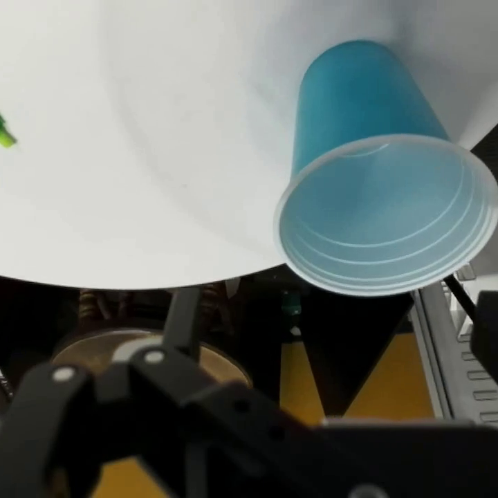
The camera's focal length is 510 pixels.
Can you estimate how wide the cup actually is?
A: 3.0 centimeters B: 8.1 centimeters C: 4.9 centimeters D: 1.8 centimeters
B
